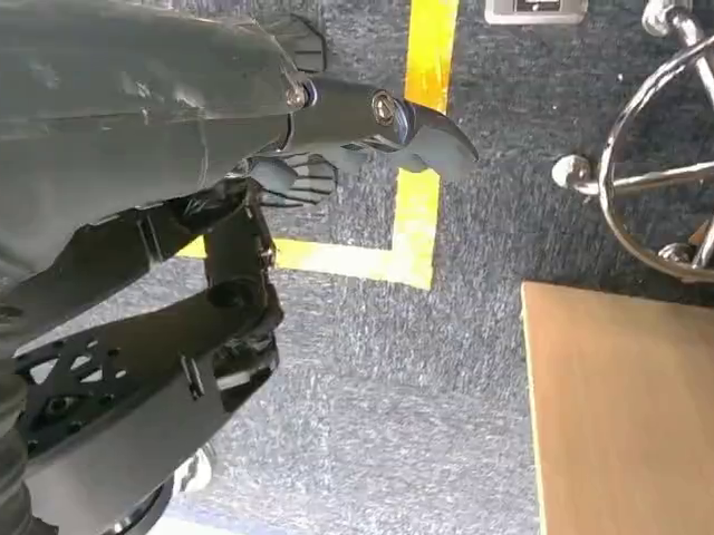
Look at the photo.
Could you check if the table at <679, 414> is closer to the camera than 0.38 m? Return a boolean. False
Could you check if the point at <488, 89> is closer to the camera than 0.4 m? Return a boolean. False
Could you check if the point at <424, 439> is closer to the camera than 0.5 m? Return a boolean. False
